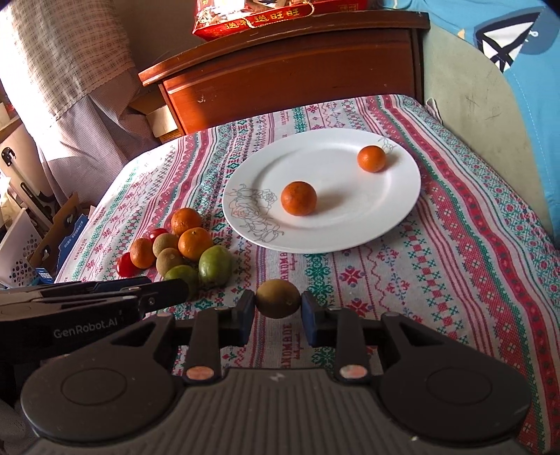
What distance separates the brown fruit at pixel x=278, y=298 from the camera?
13.6 cm

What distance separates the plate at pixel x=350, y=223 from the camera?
20.7 cm

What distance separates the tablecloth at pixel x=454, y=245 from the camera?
16.7 cm

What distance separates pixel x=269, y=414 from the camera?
4.4 cm

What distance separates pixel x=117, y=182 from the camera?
41.4 cm

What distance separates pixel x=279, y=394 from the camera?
5.0 cm

